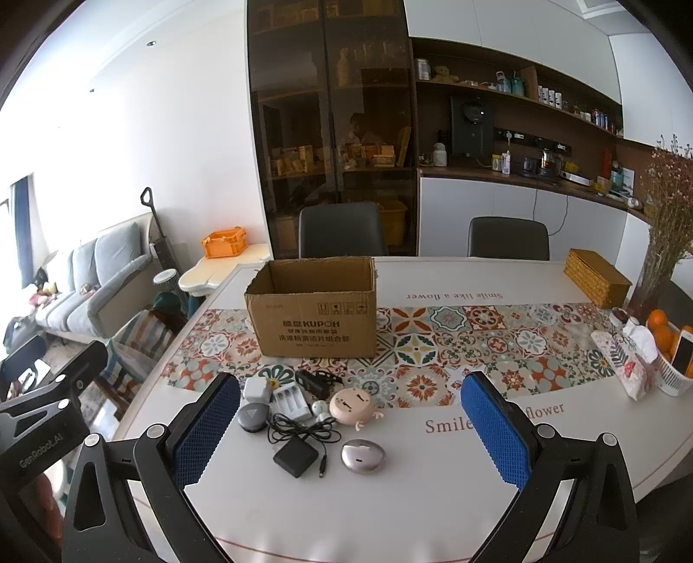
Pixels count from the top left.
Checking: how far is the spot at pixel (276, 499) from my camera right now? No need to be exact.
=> Depth: 29 centimeters.
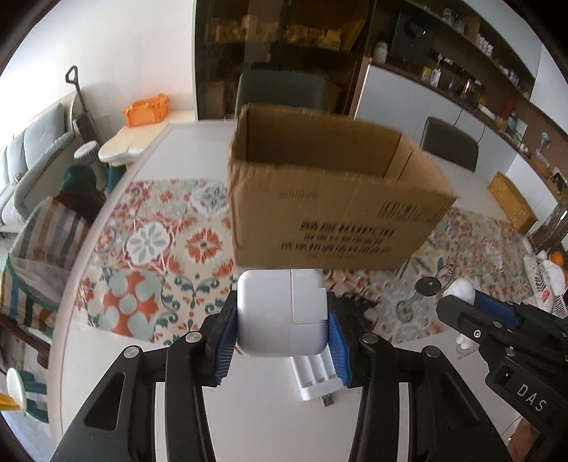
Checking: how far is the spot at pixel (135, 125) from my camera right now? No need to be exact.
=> Depth: 108 centimeters.
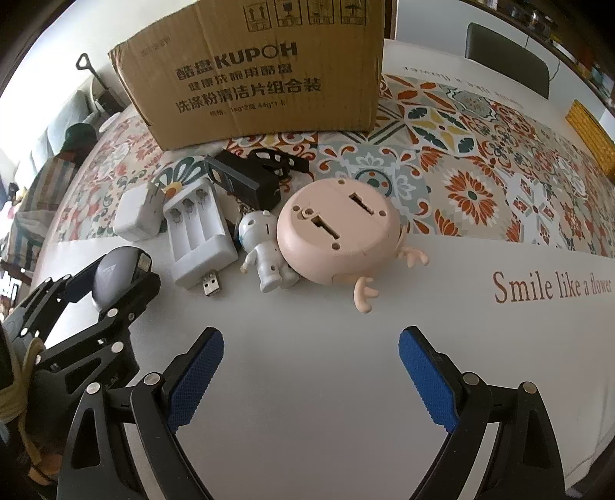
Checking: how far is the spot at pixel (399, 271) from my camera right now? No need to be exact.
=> Depth: 15 centimeters.
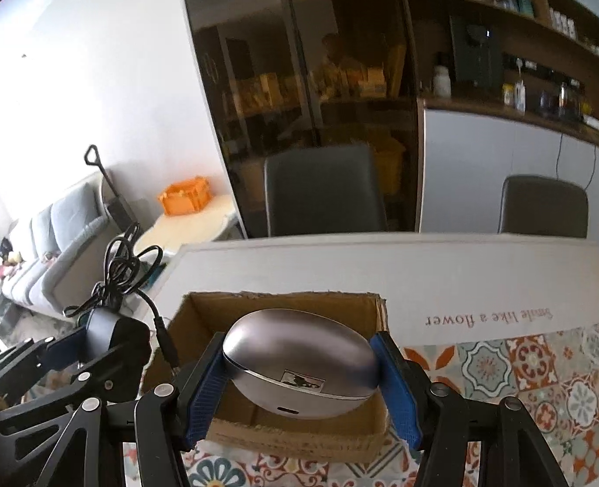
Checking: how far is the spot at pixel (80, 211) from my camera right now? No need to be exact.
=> Depth: 160 centimeters.
